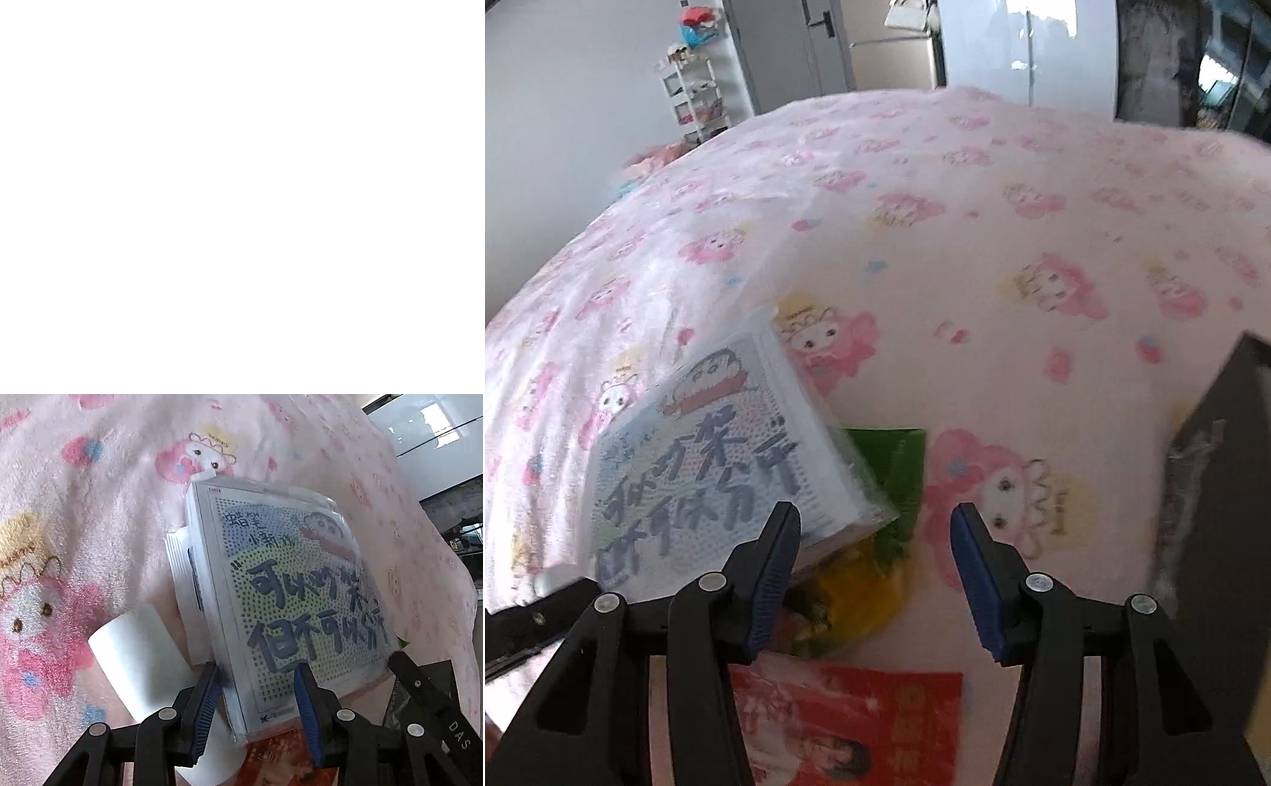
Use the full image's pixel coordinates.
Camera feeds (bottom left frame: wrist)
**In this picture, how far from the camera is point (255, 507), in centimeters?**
Around 16.6 cm.

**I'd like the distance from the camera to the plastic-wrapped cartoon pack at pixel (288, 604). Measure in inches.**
Around 5.7 in.

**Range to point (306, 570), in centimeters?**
Around 16.2 cm.

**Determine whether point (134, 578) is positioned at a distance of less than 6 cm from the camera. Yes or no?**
No.

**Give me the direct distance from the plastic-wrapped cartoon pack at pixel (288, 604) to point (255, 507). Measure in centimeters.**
Around 7.4 cm.

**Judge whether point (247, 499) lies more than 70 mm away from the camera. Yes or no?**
Yes.

